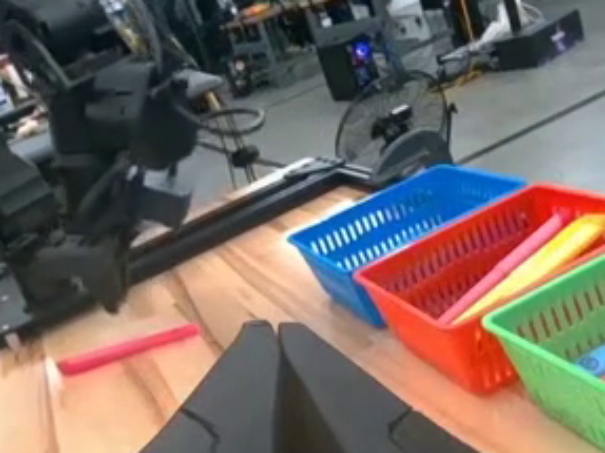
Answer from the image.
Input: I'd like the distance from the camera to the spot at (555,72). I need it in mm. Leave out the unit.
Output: 4335
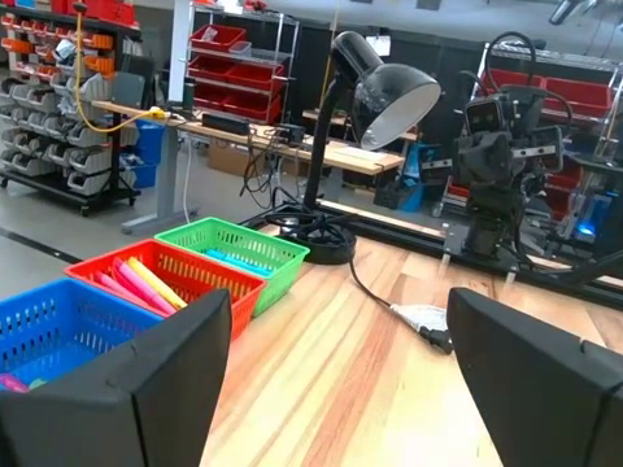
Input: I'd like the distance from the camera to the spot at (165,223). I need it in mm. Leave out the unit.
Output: 2987
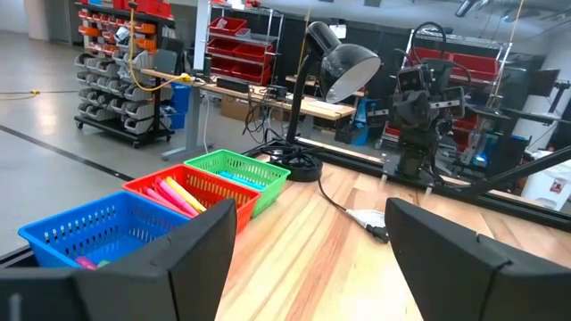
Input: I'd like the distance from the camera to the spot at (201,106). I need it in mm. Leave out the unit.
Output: 2967
